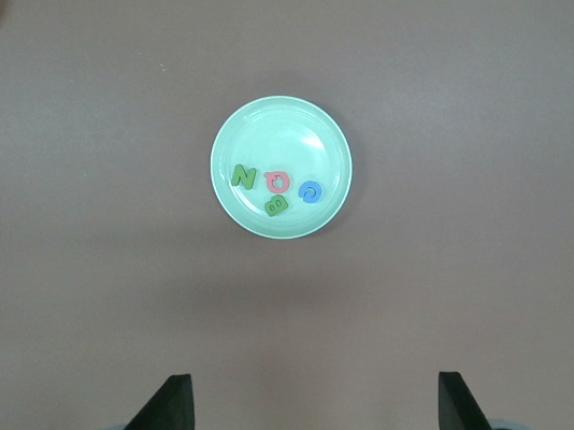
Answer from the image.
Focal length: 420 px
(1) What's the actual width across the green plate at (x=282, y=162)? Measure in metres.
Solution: about 0.196 metres
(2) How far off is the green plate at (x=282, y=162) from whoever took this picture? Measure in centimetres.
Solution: about 60.1 centimetres
